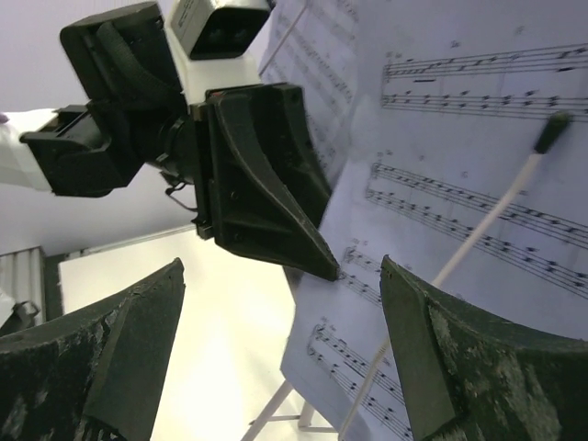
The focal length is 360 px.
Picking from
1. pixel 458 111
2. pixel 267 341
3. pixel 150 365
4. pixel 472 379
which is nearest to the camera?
pixel 472 379

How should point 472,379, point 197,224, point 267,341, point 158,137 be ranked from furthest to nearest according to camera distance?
1. point 267,341
2. point 158,137
3. point 197,224
4. point 472,379

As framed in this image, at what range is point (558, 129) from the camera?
0.121m

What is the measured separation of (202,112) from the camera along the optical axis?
0.673ft

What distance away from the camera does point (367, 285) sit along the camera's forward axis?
0.202 metres

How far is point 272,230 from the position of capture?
224mm

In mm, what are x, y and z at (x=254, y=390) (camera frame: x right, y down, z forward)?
(-75, 296, 631)

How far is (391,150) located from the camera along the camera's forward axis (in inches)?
7.60

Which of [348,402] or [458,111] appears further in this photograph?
[348,402]

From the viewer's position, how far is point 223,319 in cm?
73.4

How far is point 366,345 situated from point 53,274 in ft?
2.663

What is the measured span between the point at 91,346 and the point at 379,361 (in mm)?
147

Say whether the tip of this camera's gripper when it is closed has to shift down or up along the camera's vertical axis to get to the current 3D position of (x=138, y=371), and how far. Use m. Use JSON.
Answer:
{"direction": "down", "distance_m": 0.024}

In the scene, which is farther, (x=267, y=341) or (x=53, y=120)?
(x=267, y=341)

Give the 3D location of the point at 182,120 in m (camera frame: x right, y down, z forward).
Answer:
(-0.081, -0.072, 0.254)

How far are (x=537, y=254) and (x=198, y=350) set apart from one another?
652 millimetres

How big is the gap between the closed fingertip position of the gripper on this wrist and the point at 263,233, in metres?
0.086

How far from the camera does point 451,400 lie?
0.082 meters

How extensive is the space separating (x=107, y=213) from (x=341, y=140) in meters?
0.780

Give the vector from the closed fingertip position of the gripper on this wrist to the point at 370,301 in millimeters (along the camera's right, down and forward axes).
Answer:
(47, 24, 49)

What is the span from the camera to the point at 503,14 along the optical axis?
135mm

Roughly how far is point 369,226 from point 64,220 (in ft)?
2.719

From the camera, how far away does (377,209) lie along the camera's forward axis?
20.1 cm

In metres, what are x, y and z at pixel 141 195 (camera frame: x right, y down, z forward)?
(-0.374, -0.066, 0.865)

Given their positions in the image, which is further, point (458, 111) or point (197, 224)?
point (197, 224)

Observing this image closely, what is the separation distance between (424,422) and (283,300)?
2.285 feet

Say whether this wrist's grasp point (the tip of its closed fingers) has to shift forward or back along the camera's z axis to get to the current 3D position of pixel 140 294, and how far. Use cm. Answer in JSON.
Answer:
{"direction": "back", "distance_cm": 4.1}
